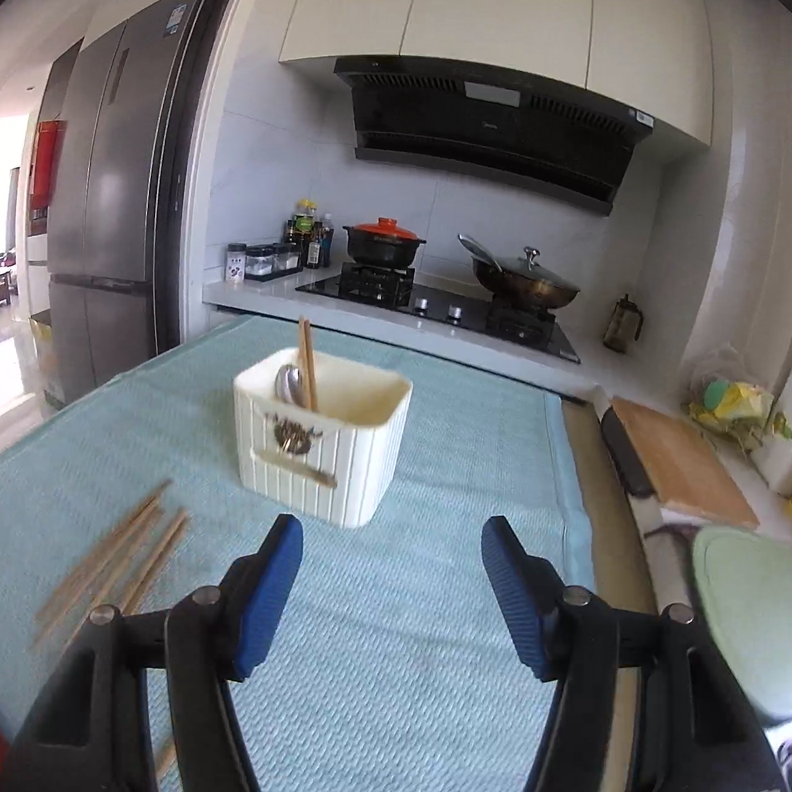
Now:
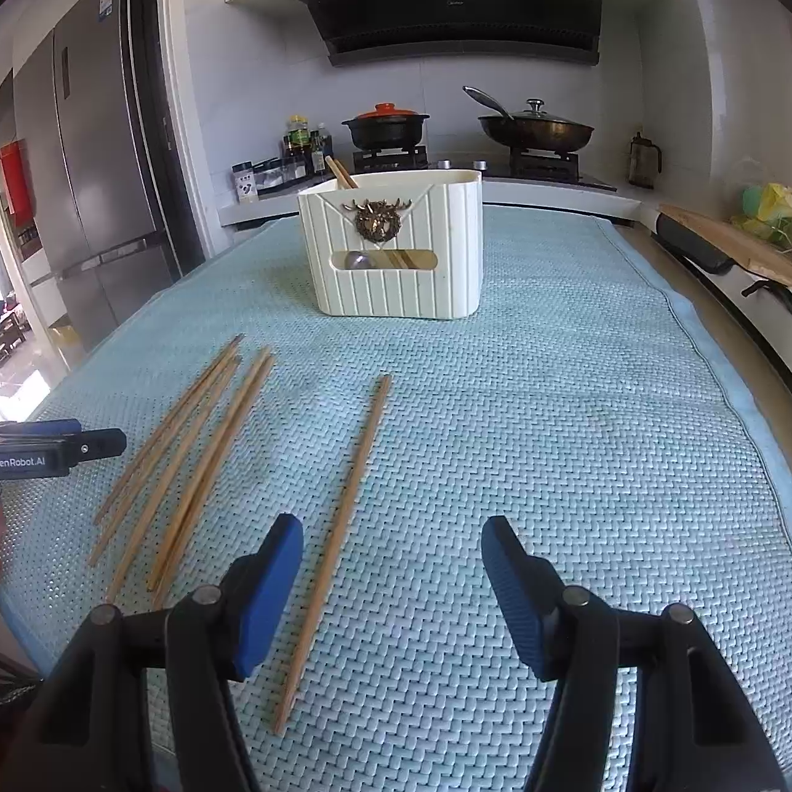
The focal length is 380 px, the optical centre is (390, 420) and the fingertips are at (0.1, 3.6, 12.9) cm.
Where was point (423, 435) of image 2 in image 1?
[277, 644]
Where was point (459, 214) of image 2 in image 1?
[363, 453]
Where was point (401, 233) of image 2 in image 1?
[310, 454]
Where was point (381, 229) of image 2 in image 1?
[294, 445]
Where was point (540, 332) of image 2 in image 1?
[414, 560]
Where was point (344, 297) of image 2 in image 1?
[258, 480]
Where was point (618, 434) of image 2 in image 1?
[432, 680]
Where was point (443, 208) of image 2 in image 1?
[349, 447]
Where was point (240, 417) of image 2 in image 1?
[150, 579]
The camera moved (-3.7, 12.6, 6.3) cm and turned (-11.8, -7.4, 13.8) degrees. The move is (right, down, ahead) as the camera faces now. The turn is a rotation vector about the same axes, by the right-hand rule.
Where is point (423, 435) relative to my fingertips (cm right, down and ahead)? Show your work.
In image 1: (277, 644)
Lens distortion: too large to triangulate
Depth ≈ 23.2 cm
Right of the camera = (x − centre x) × depth ÷ focal length = (423 − 390) × 23.2 ÷ 380 = 2.0 cm
Down from the camera = (y − centre y) × depth ÷ focal length = (435 − 420) × 23.2 ÷ 380 = 0.9 cm
From the fingertips = (right, down, depth) − fingertips = (2.0, 0.9, 23.2) − (0.1, 3.6, 12.9) = (1.9, -2.7, 10.3) cm
Would closing now pinch that exact spot? no
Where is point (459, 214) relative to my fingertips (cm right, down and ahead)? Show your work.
In image 1: (363, 453)
Lens distortion: too large to triangulate
Depth ≈ 26.7 cm
Right of the camera ≈ 5.5 cm
Down from the camera ≈ -16.4 cm
From the fingertips = (right, down, depth) − fingertips = (5.5, -16.4, 26.7) − (0.1, 3.6, 12.9) = (5.4, -20.0, 13.8) cm
Would closing now pinch that exact spot? no
